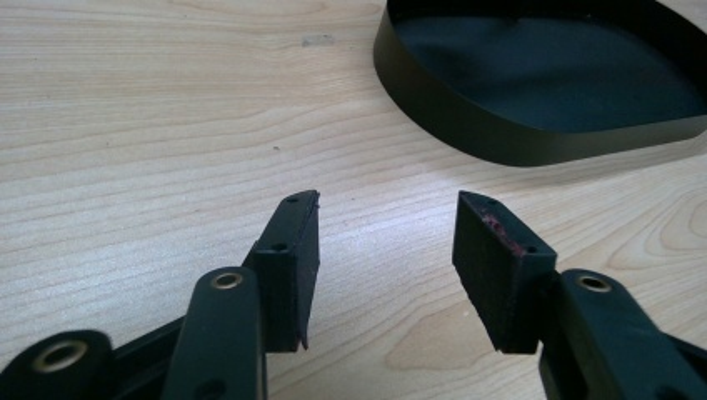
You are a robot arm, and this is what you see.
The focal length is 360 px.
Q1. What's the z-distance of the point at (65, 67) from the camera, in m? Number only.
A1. 0.168

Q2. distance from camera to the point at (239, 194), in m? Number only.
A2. 0.153

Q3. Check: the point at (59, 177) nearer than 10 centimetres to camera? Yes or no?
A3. No.

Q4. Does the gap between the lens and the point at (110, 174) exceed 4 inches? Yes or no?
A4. Yes.

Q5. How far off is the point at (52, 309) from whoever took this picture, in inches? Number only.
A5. 4.5

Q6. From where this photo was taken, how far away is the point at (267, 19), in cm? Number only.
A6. 22.4

